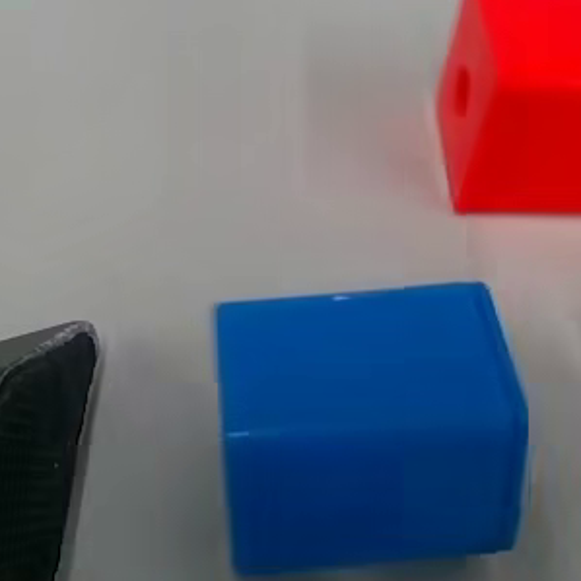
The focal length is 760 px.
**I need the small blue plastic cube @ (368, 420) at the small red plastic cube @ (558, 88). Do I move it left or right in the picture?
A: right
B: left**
A

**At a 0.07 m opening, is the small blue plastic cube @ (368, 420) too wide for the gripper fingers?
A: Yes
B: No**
B

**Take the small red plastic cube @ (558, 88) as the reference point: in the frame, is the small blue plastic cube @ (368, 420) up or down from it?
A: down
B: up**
A

